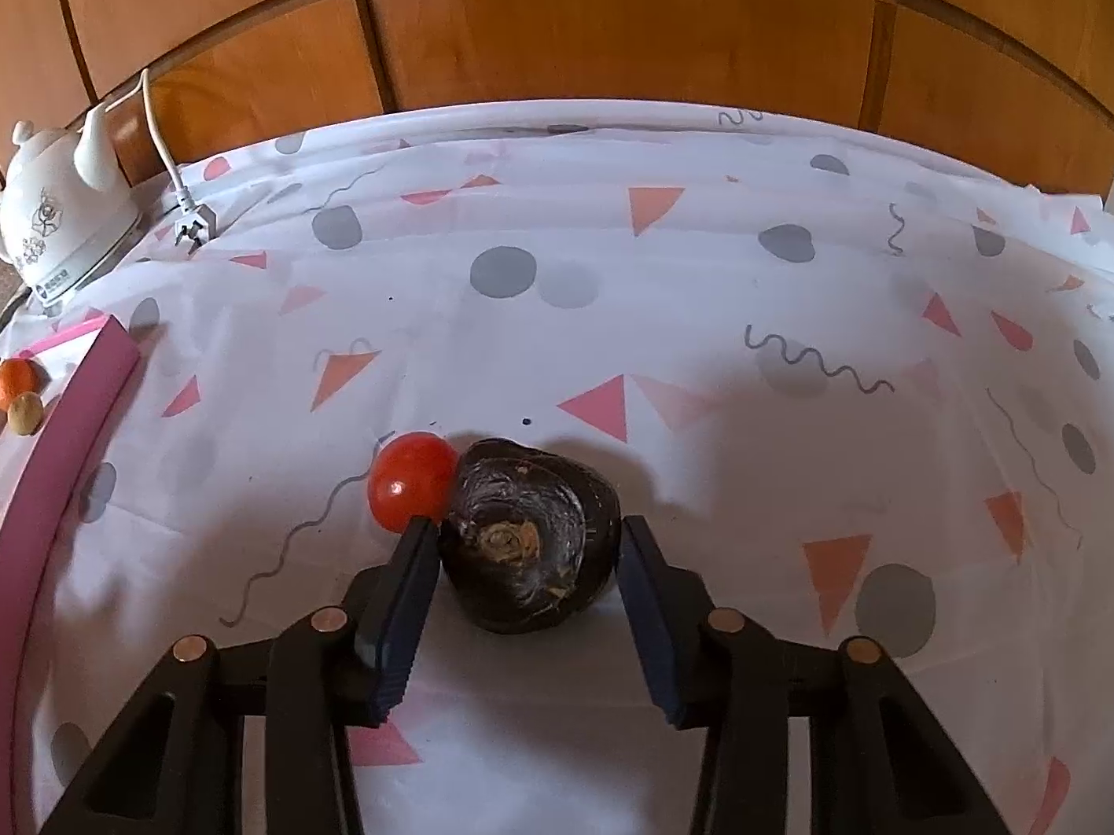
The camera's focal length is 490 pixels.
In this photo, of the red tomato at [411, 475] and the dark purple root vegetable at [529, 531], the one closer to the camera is the dark purple root vegetable.
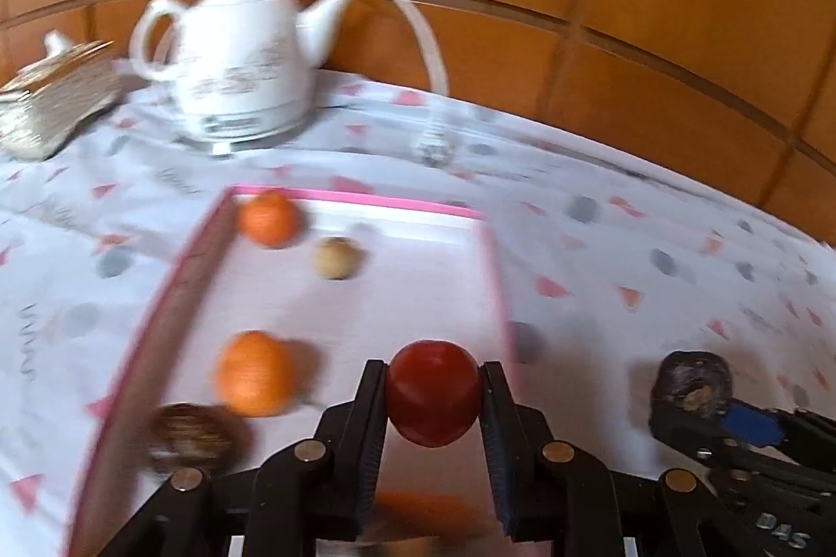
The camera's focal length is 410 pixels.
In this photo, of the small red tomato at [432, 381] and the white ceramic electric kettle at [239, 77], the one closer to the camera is the small red tomato.
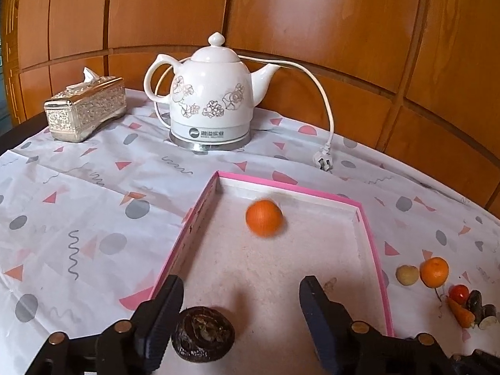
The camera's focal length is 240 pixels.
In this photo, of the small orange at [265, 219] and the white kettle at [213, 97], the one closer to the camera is the small orange.
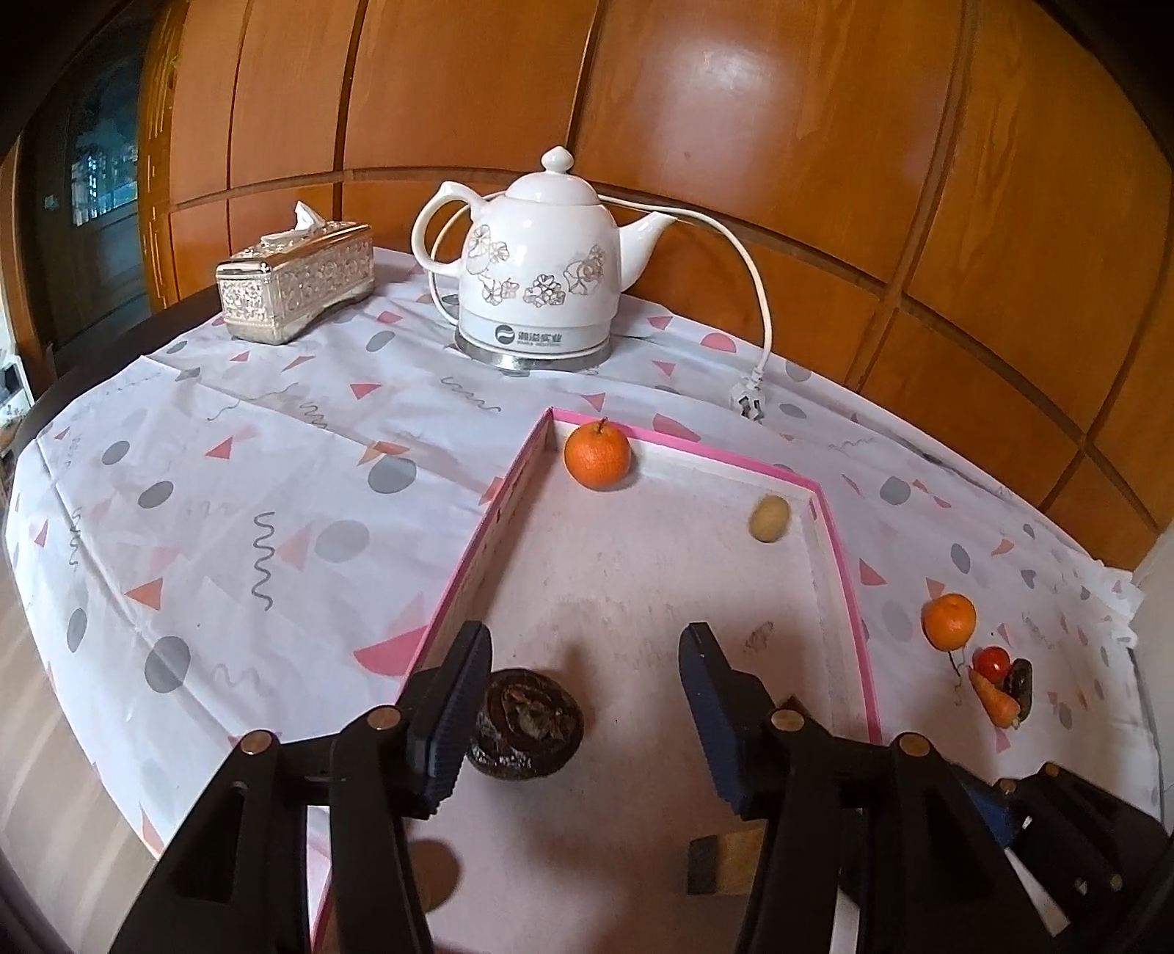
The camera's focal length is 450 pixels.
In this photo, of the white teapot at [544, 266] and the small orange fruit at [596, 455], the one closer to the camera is the small orange fruit.
